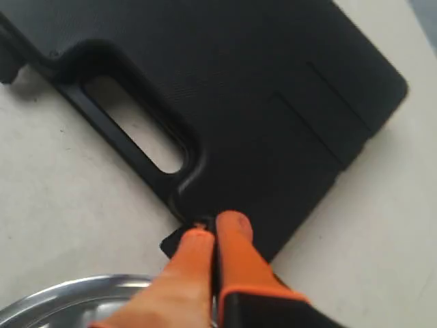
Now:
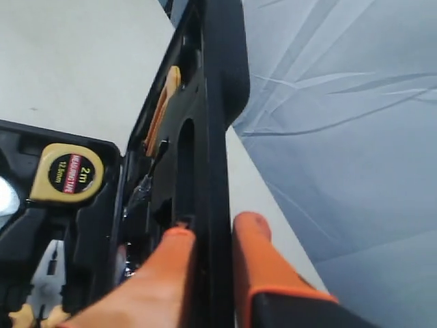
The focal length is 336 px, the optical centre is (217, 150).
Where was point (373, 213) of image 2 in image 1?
out of view
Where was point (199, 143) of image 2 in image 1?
moved
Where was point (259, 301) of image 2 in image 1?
on the gripper
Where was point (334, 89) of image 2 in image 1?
out of view
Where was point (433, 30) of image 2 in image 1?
out of view
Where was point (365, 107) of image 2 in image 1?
out of view
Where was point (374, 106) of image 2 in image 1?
out of view
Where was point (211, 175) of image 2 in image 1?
moved
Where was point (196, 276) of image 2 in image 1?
on the gripper
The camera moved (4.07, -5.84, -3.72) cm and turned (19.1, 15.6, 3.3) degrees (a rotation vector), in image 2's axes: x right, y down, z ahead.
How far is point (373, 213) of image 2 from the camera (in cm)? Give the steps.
In image 1: out of view, so can't triangulate
Depth by eye: about 45.2 cm
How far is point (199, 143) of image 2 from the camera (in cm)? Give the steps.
In image 1: it moved, so can't triangulate
Depth by eye: about 12.1 cm
